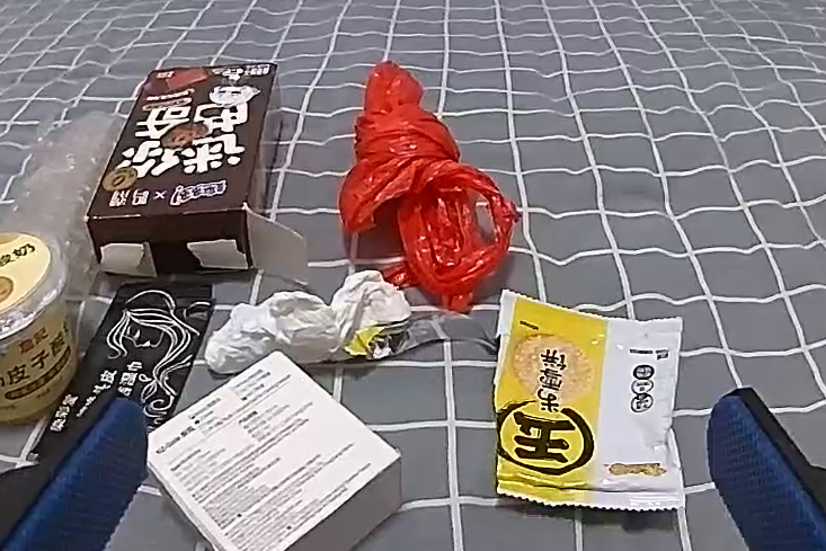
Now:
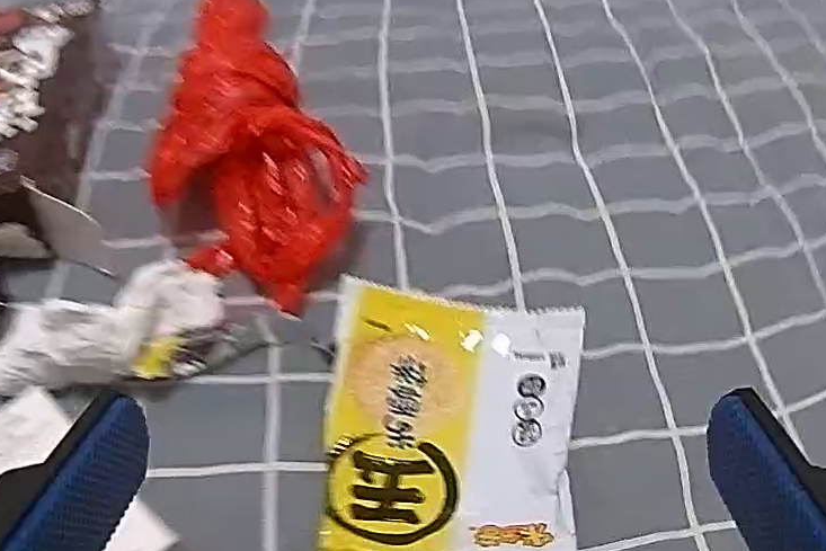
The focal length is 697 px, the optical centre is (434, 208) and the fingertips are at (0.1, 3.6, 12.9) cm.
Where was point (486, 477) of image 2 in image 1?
[613, 431]
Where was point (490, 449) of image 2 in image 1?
[615, 413]
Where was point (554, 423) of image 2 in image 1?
[662, 396]
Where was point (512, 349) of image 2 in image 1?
[628, 347]
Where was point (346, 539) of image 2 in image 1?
[514, 470]
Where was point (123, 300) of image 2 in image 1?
[337, 296]
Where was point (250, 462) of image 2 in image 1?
[437, 420]
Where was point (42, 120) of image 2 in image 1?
[243, 158]
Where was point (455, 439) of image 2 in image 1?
[589, 406]
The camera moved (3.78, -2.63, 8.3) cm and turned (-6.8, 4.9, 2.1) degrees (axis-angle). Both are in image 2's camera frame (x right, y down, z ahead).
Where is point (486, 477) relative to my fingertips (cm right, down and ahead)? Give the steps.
In image 1: (613, 431)
Lens distortion: noticeable, but triangulation still works here
Without the rotation = (613, 431) rotated by (6.8, -4.9, -2.1) degrees = (553, 334)
Parallax in y = 334 - 477 = -143 px
Pixels from centre = 334 - 208 = 126 px
Depth = (focal length · move down - pixels from centre · move ahead) / parallax = (697 · (-2.63) - 126 · 8.3) / (-143) = (-1833.11 - 1045.8) / (-143) = -2878.91 / (-143) = 20.1 cm
Right of the camera ≈ 1.6 cm
Down from the camera ≈ 8.2 cm
From the fingertips = (right, down, depth) - fingertips = (1.6, 8.2, 20.1) - (0.1, 3.6, 12.9) = (1.5, 4.6, 7.2) cm
Between the fingers? no
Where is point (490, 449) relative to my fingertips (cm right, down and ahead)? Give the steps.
In image 1: (615, 413)
Lens distortion: small
Without the rotation = (615, 413) rotated by (6.8, -4.9, -2.1) degrees = (554, 318)
Parallax in y = 318 - 449 = -131 px
Pixels from centre = 318 - 208 = 110 px
Depth = (focal length · move down - pixels from centre · move ahead) / parallax = (697 · (-2.63) - 110 · 8.3) / (-131) = (-1833.11 - 913) / (-131) = -2746.11 / (-131) = 21.0 cm
Right of the camera ≈ 1.8 cm
Down from the camera ≈ 7.6 cm
From the fingertips = (right, down, depth) - fingertips = (1.8, 7.6, 21.0) - (0.1, 3.6, 12.9) = (1.7, 4.0, 8.1) cm
Between the fingers? no
